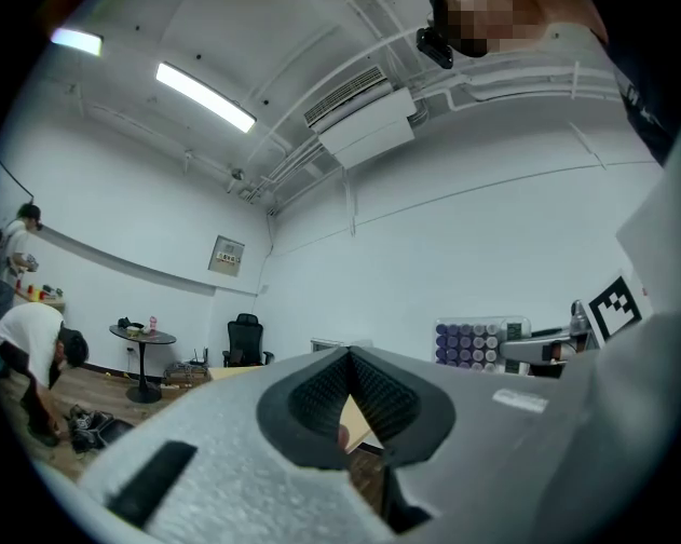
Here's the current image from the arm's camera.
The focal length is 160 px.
depth diff the spot at pixel x=274, y=214 - the spot at pixel x=237, y=190: 0.55 m
the spot at pixel x=271, y=262 distance to camera: 2.63 m
the spot at pixel x=410, y=326 or the spot at pixel x=411, y=212 in front: the spot at pixel x=410, y=326
estimated depth of the spot at pixel x=349, y=320: 1.42 m
lens-to-spot at pixel x=222, y=246 distance: 2.15 m
